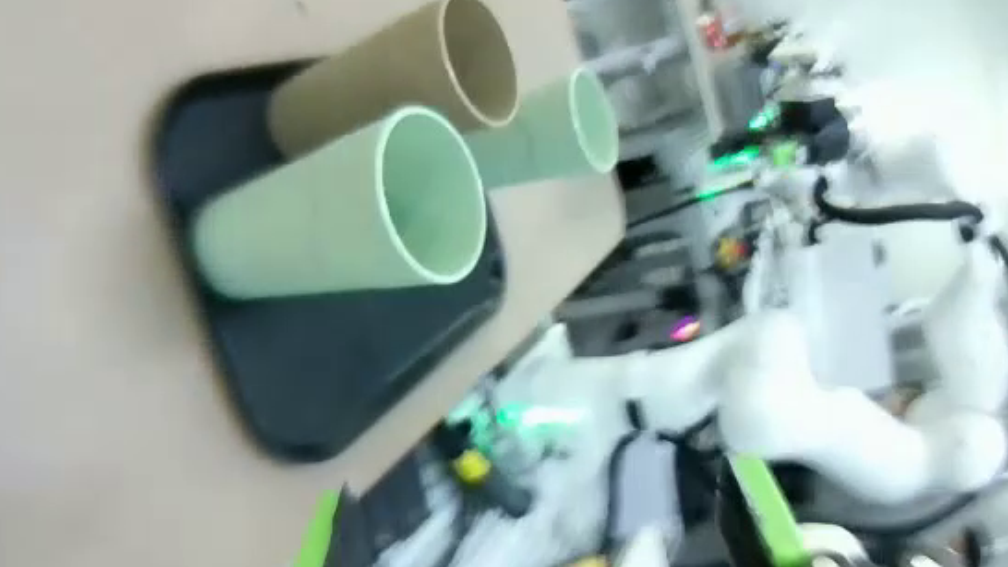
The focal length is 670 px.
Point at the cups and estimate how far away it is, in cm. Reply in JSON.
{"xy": [351, 215], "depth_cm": 29.3}
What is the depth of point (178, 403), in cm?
34.1
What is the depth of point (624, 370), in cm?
88.1
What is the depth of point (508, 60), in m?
0.423
